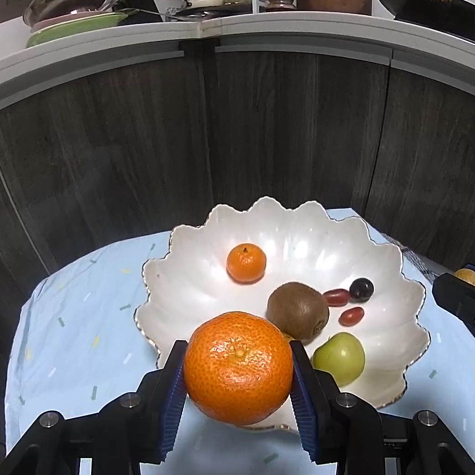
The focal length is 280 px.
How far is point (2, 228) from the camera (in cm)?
31.9
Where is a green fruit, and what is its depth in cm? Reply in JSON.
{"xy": [339, 358], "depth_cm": 21.7}
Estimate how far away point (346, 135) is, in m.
0.402
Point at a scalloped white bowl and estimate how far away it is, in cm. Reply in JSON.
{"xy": [195, 249], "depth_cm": 32.3}
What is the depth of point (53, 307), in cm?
31.6
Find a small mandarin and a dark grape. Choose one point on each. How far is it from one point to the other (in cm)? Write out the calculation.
Small mandarin: pixel (246, 262), depth ≈ 31.9 cm
Dark grape: pixel (361, 289), depth ≈ 28.8 cm
Difference in the image plane ≈ 12.9 cm
Depth difference = 31.9 - 28.8 = 3.1 cm
Straight-line distance = sqrt(difference in the image plane^2 + depth difference^2) = sqrt(12.9^2 + 3.1^2) = 13.3 cm
